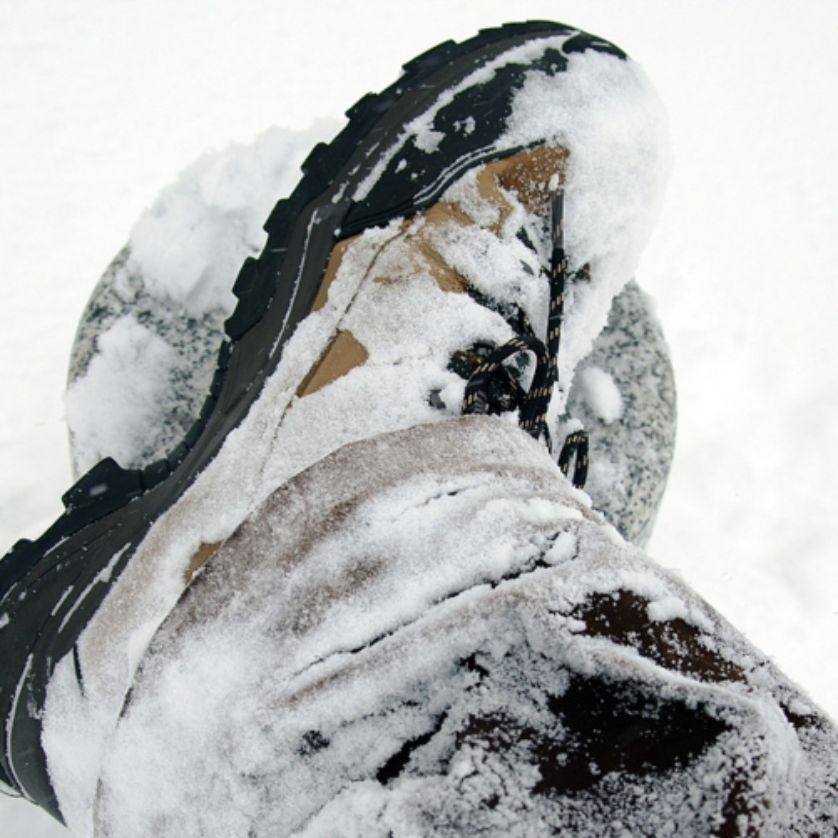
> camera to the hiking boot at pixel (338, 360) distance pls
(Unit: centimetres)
Looks like 32.2 centimeters.
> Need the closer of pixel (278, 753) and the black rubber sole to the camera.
Looks like pixel (278, 753).
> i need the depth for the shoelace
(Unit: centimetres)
The camera is 34.7 centimeters from the shoelace.
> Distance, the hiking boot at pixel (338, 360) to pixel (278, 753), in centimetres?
Close to 13.0 centimeters.
